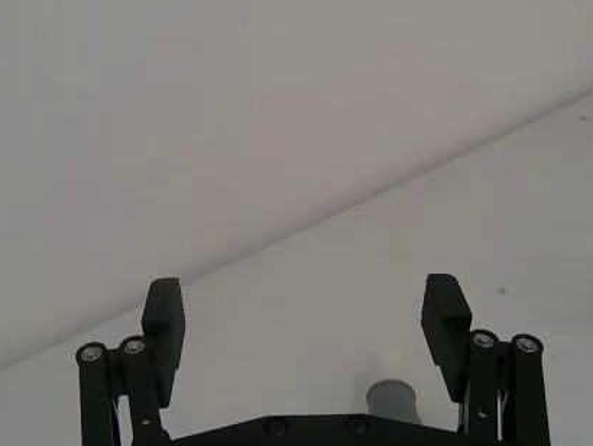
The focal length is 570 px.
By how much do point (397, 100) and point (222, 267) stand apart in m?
0.206

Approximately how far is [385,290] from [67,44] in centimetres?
23.3

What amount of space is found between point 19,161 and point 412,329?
0.792 ft

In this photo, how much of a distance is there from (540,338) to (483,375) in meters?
0.198

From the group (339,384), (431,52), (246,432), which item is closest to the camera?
(246,432)

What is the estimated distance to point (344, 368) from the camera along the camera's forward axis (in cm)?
30.1

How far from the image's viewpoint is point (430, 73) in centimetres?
48.6

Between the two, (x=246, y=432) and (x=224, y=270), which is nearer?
(x=246, y=432)

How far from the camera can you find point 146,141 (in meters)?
0.359

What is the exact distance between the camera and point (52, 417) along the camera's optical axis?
0.944 feet

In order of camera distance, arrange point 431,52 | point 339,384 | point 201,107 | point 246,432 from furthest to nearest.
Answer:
point 431,52, point 201,107, point 339,384, point 246,432

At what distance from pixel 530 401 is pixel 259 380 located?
0.193m

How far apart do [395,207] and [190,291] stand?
0.169 meters

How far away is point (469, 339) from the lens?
0.473 ft

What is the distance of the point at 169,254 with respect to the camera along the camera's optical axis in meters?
0.399

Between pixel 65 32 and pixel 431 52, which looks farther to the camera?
pixel 431 52

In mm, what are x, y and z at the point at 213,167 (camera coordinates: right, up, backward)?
(-58, 39, -396)

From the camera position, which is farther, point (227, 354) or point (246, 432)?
point (227, 354)

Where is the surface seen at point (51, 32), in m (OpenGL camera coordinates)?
(-0.132, 0.102, -0.303)

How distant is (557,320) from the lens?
1.042ft

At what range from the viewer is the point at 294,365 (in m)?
0.306

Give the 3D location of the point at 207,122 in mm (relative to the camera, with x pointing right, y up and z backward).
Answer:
(-59, 67, -379)

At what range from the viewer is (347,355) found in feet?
1.013
